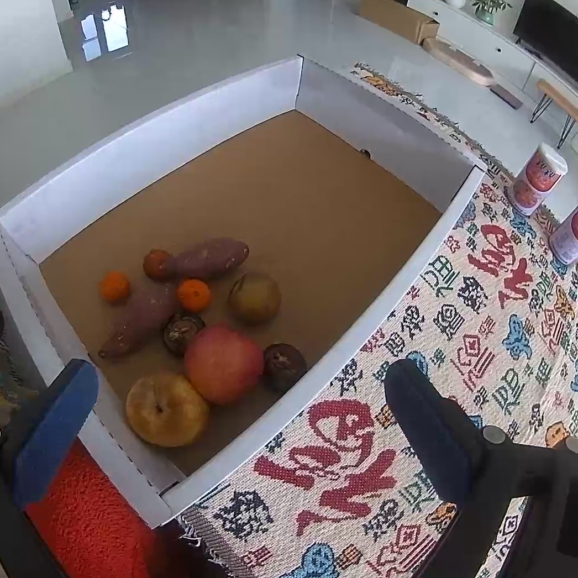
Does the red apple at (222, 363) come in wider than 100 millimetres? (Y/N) N
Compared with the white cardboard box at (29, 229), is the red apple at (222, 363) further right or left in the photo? right
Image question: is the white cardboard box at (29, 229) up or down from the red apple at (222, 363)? up
